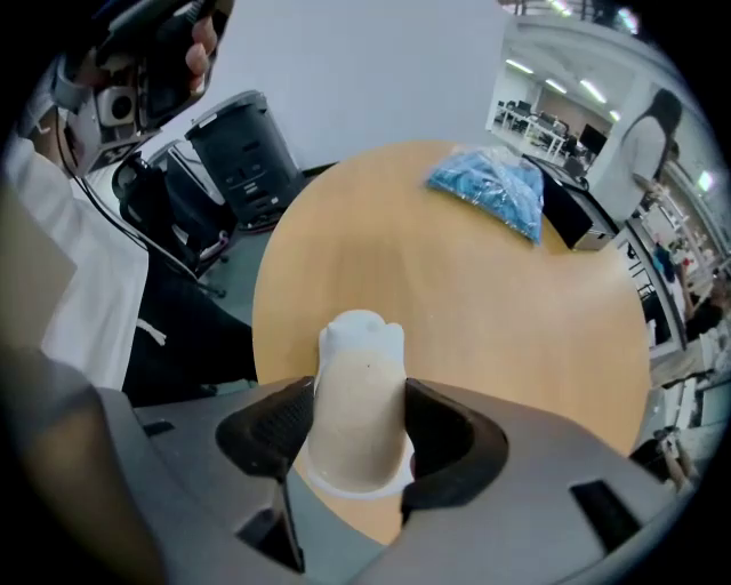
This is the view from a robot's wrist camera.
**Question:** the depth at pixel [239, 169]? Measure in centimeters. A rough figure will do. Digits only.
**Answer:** 75

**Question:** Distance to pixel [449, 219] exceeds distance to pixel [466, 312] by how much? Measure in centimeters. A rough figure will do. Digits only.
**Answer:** 7

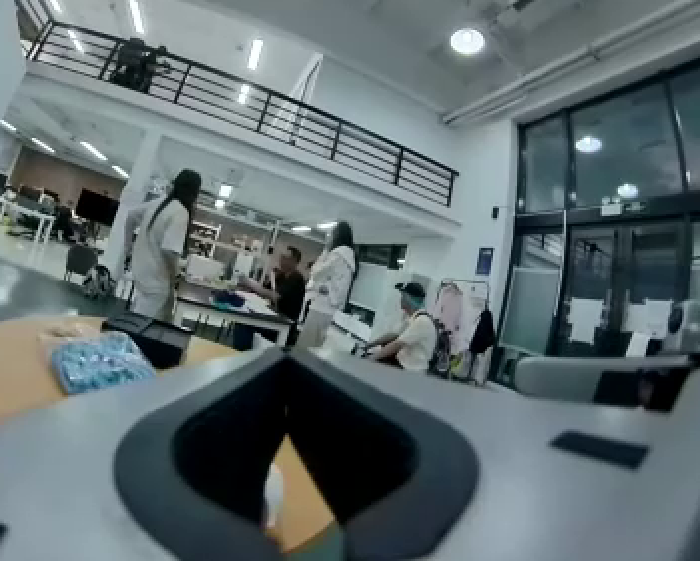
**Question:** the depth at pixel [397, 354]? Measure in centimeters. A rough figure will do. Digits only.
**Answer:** 251

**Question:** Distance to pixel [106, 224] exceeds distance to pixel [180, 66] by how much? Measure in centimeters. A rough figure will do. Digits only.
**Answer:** 152

